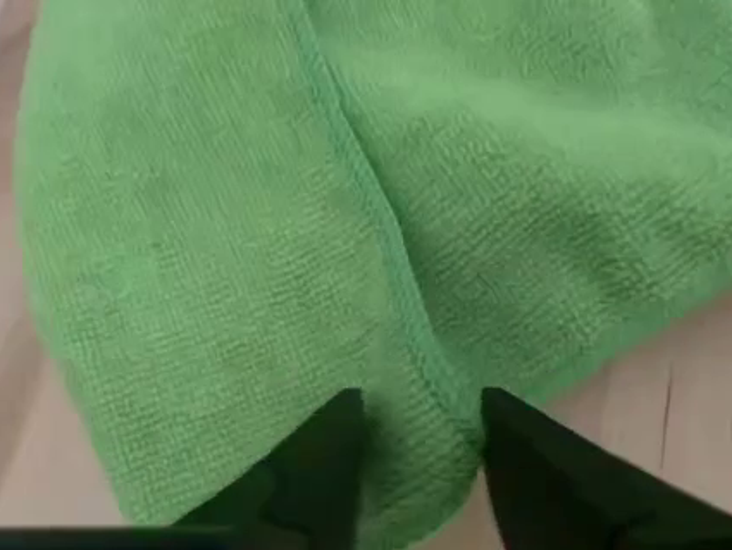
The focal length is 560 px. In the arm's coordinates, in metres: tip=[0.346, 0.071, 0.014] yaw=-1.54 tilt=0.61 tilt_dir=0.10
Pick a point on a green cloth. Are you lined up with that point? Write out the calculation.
Green cloth: pixel (398, 197)
Spot straight below the gripper: (429, 409)
Gap right in the picture ≈ -0.006 m
Gap up in the picture ≈ 0.046 m
Picture right, in the arm's axes = (cos(yaw), sin(yaw)) = (cos(-1.54), sin(-1.54)) = (0.031, -1.000)
Picture up, in the arm's axes = (-sin(yaw), cos(yaw)) = (1.000, 0.031)
Move = gap right × picture right + gap up × picture up = -0.006 × (0.031, -1.000) + 0.046 × (1.000, 0.031) = (0.046, 0.007) m
Goal = tip + move = (0.346, 0.071) + (0.046, 0.007) = (0.392, 0.078) m
Distance to move = √(0.046² + 0.007²) = 0.047 m
Lined up (within 0.02 m)? 0.047 ≥ 0.02, so no
